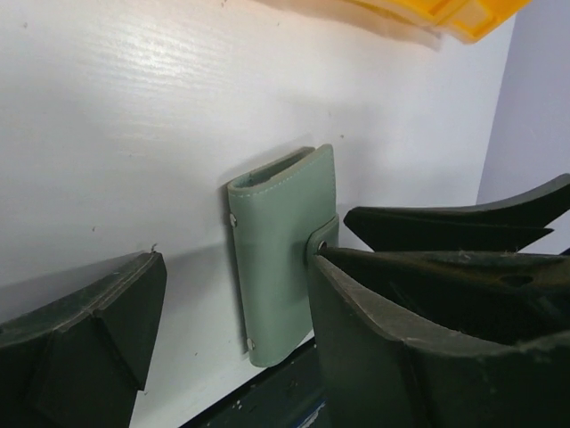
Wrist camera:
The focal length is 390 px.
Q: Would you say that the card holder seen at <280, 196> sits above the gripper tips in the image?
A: yes
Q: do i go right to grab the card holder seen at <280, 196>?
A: yes
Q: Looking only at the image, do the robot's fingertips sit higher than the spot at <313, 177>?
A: no
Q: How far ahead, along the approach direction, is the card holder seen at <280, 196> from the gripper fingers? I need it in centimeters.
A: 4
